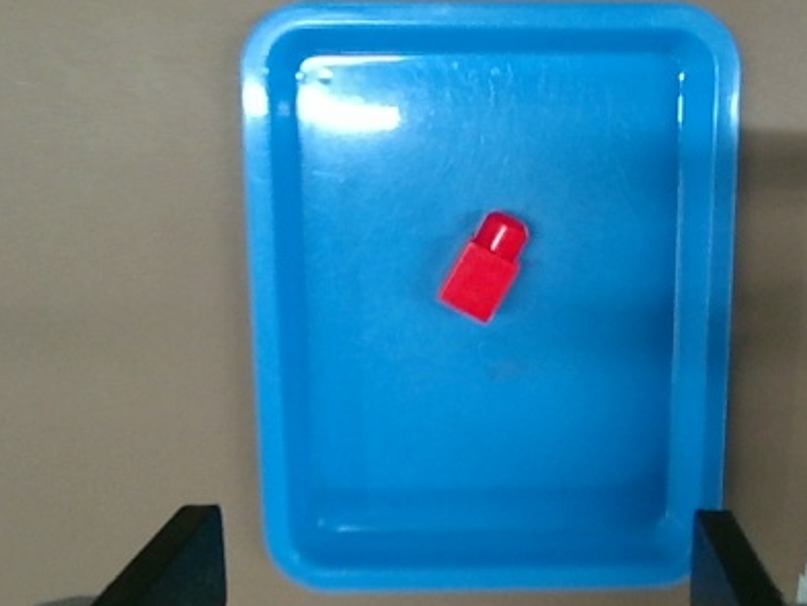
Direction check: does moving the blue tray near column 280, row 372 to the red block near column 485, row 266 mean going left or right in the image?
right
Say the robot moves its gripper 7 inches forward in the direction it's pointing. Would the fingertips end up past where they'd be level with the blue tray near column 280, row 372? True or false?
False.
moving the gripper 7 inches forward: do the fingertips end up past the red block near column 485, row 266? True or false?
False.
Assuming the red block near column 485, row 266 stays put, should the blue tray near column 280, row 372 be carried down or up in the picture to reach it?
up
